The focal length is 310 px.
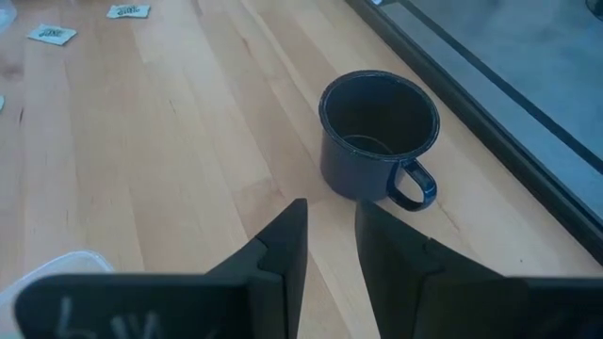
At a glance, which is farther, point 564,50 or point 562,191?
point 564,50

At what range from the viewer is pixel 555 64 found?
1.619 metres

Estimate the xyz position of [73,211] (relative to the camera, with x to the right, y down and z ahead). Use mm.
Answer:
(-225, 41, 295)

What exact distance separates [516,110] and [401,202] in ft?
4.758

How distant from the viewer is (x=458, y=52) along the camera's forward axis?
5.402 feet

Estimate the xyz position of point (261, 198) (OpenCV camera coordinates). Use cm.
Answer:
(-4.2, 2.9, 31.2)

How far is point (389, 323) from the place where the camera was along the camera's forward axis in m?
0.075

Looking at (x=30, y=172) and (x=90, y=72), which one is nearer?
(x=30, y=172)

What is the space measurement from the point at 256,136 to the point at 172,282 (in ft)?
1.068

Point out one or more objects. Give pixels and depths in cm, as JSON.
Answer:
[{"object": "black mug", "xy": [378, 132], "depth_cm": 33.3}]

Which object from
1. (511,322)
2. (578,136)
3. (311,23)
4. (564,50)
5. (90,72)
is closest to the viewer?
(511,322)

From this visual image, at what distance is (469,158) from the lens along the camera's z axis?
350 mm

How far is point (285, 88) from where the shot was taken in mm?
397

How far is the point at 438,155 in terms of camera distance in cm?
34.9

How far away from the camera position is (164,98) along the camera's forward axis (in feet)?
1.247

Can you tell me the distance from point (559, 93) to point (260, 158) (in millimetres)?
1788

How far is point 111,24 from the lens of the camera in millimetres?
456

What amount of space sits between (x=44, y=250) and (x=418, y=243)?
1.102 feet
